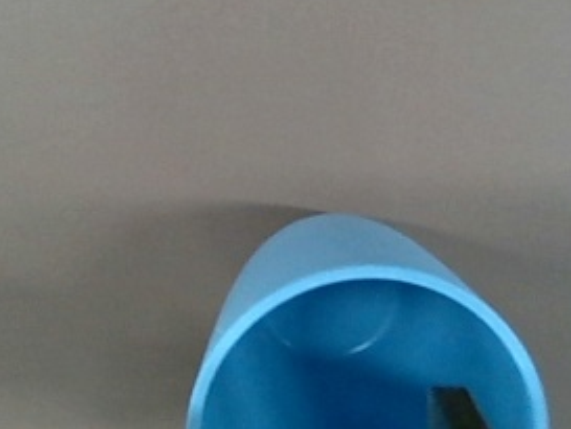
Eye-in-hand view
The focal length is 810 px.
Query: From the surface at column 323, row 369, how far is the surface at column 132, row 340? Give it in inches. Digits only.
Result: 2.6
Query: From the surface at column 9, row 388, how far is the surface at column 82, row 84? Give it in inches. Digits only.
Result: 4.3
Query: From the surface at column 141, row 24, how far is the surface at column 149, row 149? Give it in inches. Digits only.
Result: 1.7
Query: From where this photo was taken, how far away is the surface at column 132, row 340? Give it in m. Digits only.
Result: 0.287
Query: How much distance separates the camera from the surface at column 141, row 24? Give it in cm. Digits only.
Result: 26.2
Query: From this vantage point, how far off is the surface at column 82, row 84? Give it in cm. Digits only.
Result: 26.6
